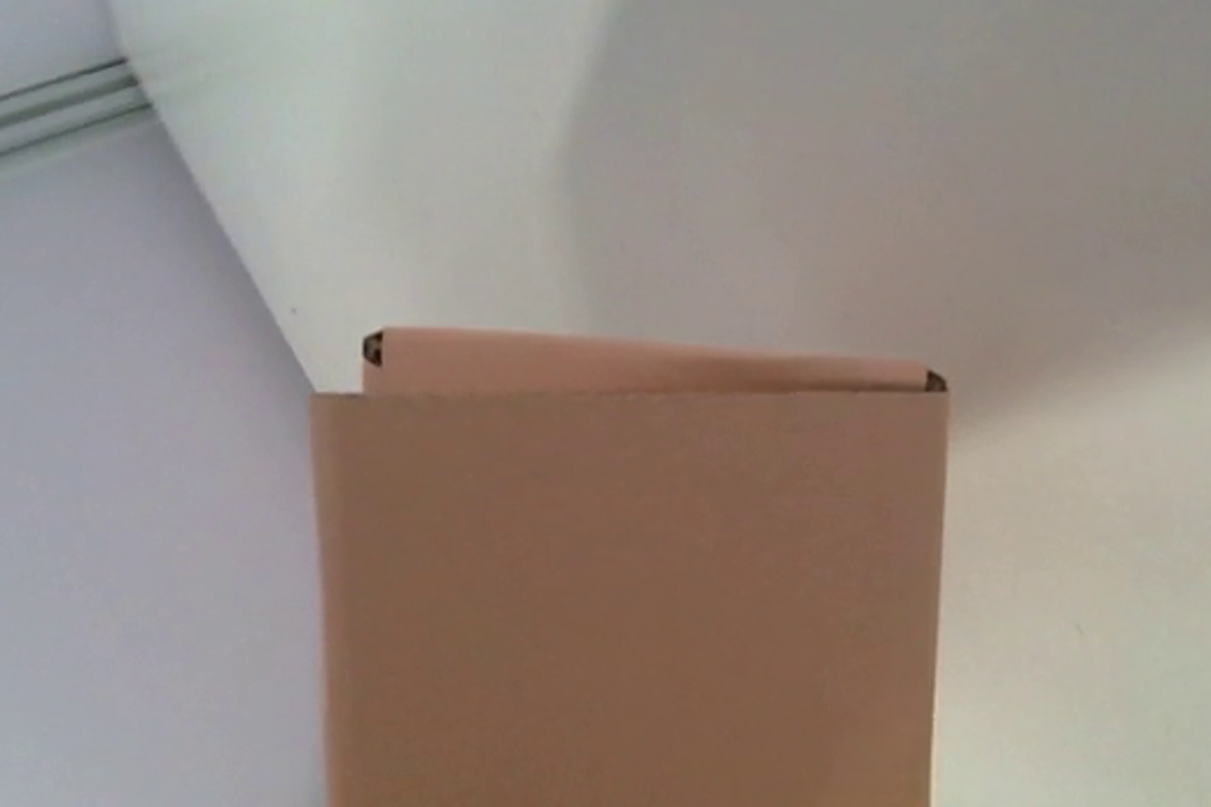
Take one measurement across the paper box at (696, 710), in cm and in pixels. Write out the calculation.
Physical size: about 3.9 cm
Endpoints: (327, 710), (929, 710)
Apparent size = 929 - 327 = 602 px
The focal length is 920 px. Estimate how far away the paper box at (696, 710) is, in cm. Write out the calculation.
Depth = focal length * physical size / apparent size = 920 * 3.9 / 602 = 6.0 cm
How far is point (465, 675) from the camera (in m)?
0.059
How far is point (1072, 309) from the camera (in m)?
0.135
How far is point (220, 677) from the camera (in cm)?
70.9
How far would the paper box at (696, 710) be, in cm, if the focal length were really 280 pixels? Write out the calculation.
Depth = focal length * physical size / apparent size = 280 * 3.9 / 602 = 1.8 cm
